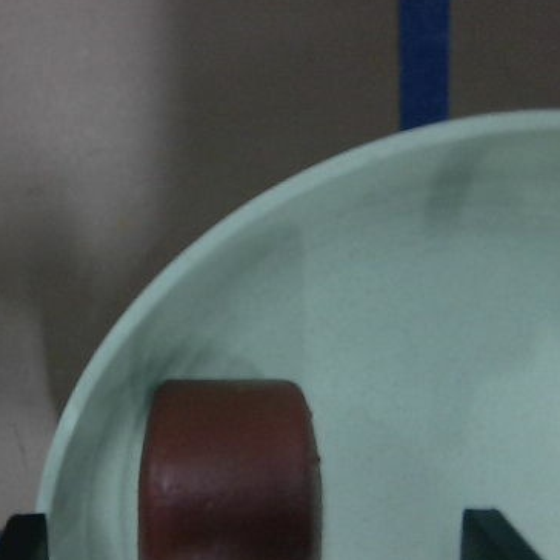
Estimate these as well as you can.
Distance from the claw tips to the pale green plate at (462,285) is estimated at 7.3 centimetres.
